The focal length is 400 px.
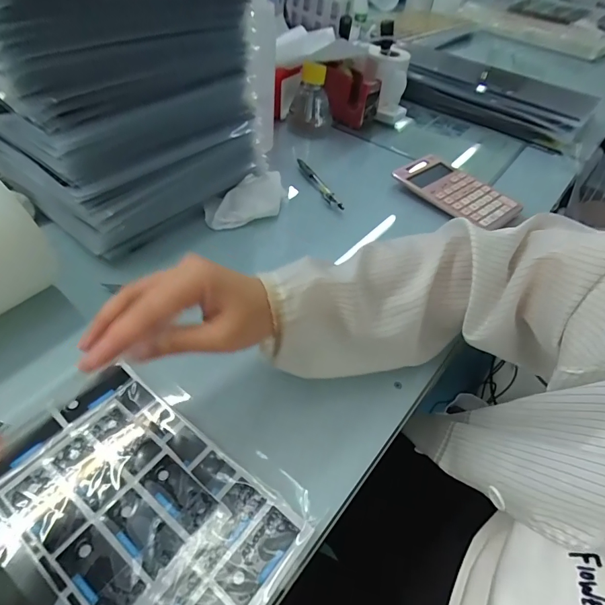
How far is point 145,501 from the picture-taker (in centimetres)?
29.3

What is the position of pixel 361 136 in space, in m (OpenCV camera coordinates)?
(0.109, -0.305, 0.732)

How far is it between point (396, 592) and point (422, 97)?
0.848 m

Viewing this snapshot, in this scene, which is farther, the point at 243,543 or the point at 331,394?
the point at 331,394

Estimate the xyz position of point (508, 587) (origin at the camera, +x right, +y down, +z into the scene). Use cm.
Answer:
(12.7, 17.6, 24.5)

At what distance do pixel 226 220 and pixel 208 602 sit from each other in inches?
15.78

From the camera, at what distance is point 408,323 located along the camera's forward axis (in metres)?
0.320

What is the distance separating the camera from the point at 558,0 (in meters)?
1.623

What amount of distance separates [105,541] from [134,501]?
0.029 meters

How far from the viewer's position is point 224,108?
50.8 cm

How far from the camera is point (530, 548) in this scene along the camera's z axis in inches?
10.01

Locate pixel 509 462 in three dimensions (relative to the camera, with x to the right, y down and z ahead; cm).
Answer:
(14.9, 11.5, 28.7)

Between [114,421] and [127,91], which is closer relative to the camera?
[114,421]

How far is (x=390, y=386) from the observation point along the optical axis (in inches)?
15.27

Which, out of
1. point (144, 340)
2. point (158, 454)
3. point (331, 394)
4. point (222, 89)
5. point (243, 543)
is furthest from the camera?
point (222, 89)

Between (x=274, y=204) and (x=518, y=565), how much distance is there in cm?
45.7

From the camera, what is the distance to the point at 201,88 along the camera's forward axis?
0.470 meters

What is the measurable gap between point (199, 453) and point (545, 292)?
0.297 meters

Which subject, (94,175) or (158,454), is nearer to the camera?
(158,454)

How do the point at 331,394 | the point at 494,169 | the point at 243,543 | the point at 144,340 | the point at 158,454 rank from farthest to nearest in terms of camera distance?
1. the point at 494,169
2. the point at 331,394
3. the point at 158,454
4. the point at 243,543
5. the point at 144,340

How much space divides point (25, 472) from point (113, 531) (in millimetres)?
86

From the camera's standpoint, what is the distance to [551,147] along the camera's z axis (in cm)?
71.8

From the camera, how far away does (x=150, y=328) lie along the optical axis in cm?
25.1
